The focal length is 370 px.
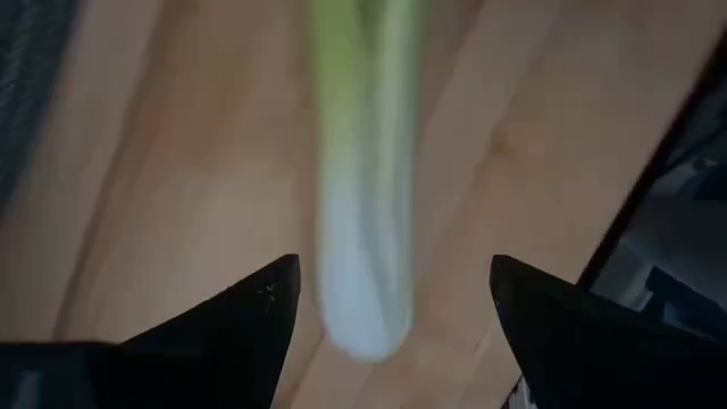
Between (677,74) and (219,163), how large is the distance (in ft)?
1.112

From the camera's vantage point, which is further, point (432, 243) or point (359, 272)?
point (432, 243)

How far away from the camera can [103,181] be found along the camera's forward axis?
0.551ft

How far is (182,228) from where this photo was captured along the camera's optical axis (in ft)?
0.616

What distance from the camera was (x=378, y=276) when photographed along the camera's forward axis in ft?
0.633

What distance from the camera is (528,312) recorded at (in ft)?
0.279

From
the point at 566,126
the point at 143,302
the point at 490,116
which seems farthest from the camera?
the point at 566,126

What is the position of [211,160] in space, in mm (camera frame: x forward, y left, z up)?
(182, 76, 23)

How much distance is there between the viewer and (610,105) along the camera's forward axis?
26.7 centimetres

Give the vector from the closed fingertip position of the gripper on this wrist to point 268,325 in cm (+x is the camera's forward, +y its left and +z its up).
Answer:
(-3.0, 3.1, -0.6)

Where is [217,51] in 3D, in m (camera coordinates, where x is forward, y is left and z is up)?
(0.167, 0.068, 0.071)

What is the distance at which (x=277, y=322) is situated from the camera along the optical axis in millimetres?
86

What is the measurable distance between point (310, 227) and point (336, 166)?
0.180 feet

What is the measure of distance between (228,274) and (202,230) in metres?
0.030

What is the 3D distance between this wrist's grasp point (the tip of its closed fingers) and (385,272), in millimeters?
87

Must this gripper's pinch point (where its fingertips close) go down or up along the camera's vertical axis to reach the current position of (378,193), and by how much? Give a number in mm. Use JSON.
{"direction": "up", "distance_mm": 26}

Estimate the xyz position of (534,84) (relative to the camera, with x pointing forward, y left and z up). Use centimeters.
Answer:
(23.6, -10.9, 8.0)

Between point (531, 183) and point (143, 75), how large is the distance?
24.4 cm

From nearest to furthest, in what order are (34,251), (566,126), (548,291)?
(548,291), (34,251), (566,126)

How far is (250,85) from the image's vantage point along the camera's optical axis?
0.581 feet

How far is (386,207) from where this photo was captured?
0.187 meters

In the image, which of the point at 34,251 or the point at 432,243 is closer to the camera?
the point at 34,251

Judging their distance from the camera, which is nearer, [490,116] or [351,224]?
[351,224]

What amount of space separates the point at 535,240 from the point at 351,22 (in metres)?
0.219

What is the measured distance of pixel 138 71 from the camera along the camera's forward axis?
0.521 ft

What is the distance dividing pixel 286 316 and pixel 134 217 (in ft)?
0.422

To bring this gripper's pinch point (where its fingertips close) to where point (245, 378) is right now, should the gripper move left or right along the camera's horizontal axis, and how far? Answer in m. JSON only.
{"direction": "left", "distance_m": 0.033}
